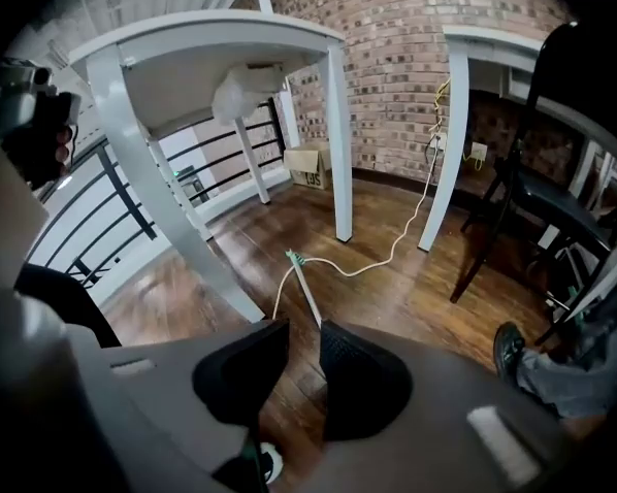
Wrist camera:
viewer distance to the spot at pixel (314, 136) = 1194 millimeters
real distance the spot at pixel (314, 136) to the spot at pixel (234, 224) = 1006 millimeters
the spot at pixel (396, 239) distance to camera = 625 millimeters
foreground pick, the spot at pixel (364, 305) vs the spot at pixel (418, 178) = The spot at pixel (364, 305)
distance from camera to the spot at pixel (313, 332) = 426 millimeters
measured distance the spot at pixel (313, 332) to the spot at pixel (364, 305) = 179 millimeters
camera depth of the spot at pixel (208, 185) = 1110 millimeters
